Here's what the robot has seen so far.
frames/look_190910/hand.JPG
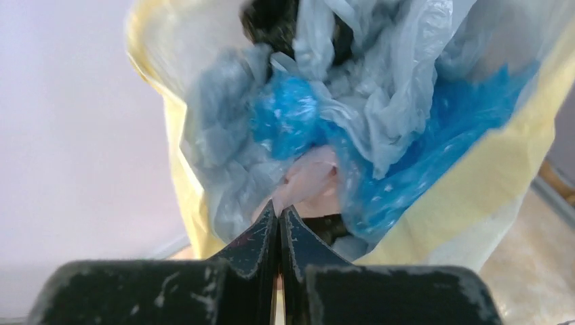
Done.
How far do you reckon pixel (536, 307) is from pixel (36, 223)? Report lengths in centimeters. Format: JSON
{"value_cm": 79.1}

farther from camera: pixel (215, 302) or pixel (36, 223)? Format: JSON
{"value": "pixel (36, 223)"}

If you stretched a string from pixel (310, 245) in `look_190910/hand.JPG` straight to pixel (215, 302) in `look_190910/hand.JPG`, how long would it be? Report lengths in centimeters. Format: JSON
{"value_cm": 5.9}

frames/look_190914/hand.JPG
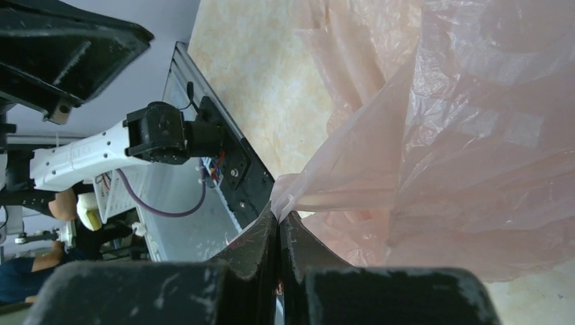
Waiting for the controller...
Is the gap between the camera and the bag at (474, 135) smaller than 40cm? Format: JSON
{"value": true}

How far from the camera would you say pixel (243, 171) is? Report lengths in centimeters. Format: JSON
{"value_cm": 47.2}

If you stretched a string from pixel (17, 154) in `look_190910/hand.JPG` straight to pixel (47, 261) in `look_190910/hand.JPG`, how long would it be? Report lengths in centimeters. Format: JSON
{"value_cm": 32.3}

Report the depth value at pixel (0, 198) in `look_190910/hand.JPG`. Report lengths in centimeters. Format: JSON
{"value_cm": 43.9}

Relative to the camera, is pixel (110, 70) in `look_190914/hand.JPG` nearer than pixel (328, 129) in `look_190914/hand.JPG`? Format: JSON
{"value": true}

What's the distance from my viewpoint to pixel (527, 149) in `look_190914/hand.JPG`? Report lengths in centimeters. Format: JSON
{"value_cm": 21.1}

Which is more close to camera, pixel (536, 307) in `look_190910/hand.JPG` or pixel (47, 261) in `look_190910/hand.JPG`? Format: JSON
{"value": "pixel (536, 307) in `look_190910/hand.JPG`"}

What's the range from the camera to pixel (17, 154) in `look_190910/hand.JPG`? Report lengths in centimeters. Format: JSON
{"value_cm": 39.5}

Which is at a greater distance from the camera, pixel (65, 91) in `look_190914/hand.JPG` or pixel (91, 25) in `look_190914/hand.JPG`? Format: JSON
{"value": "pixel (65, 91) in `look_190914/hand.JPG`"}

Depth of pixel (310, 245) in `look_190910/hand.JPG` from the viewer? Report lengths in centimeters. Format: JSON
{"value_cm": 8.9}

